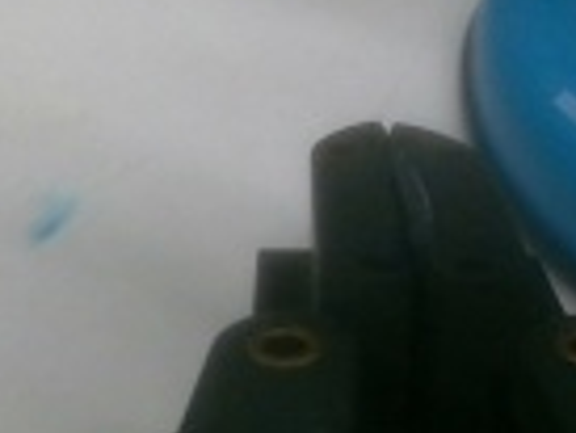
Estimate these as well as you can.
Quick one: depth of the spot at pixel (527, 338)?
approximately 0.069 meters

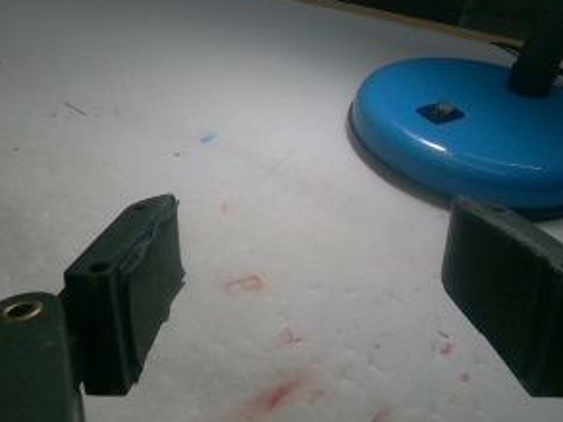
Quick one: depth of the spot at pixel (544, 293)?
approximately 0.070 meters

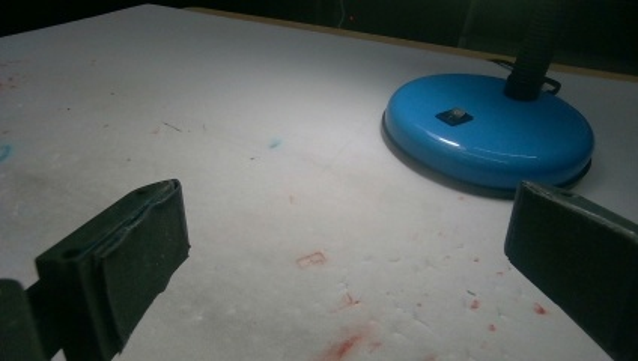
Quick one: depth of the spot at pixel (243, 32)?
approximately 0.463 meters

